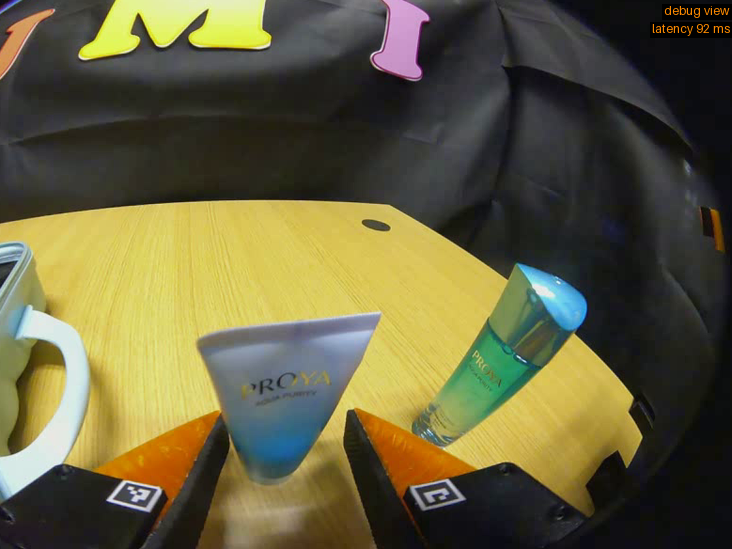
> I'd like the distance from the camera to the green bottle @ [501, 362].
125 millimeters
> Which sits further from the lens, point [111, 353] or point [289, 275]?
point [289, 275]
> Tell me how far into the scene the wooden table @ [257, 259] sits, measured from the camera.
327 millimeters
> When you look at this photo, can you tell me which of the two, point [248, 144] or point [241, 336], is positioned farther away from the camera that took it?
point [248, 144]
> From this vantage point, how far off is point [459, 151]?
735 millimeters
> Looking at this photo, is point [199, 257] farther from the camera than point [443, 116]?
no
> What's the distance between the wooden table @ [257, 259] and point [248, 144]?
293 millimeters
